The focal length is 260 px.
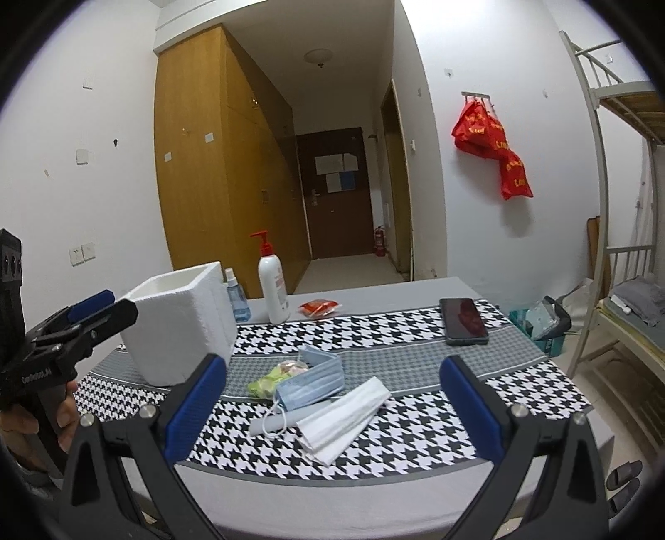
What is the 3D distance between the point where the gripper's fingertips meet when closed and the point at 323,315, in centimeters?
41.2

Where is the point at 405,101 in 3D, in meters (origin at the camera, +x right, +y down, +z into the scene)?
(0.558, -1.410, 1.551)

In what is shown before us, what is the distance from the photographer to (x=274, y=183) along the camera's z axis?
241.6cm

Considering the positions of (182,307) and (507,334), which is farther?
(507,334)

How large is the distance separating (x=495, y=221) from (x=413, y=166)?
0.801 metres

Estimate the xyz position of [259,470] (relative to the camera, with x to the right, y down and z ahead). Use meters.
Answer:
(-0.079, 0.202, 0.211)

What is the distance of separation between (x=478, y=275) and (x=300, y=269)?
7.626 ft

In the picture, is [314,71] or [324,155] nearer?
[314,71]

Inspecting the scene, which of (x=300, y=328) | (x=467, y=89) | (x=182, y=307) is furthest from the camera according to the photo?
(x=467, y=89)

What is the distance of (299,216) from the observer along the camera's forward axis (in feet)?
11.719

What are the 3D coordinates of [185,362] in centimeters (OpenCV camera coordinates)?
(-23.4, 12.6, 34.2)

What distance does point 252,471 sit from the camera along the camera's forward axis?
209 millimetres

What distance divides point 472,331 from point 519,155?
4.822 feet

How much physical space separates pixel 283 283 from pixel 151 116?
72.90 inches

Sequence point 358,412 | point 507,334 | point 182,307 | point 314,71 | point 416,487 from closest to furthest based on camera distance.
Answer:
point 416,487, point 358,412, point 182,307, point 507,334, point 314,71

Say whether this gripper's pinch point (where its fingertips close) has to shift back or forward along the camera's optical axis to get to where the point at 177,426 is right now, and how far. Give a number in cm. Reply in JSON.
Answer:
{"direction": "back", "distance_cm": 6.8}

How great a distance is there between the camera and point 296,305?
62.5 centimetres

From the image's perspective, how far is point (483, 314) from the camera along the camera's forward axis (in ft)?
1.488

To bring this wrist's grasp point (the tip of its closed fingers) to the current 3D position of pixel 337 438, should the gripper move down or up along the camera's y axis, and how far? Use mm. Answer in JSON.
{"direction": "down", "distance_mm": 134}

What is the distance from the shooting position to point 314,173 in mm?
3734

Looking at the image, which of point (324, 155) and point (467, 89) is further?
point (324, 155)

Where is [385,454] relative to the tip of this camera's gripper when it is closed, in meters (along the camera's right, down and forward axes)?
(0.054, 0.144, 0.091)

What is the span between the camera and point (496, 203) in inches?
48.87

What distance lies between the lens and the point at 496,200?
1237mm

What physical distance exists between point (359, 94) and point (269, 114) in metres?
1.751

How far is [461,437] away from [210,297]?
1.342 feet

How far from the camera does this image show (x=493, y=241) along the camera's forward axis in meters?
1.320
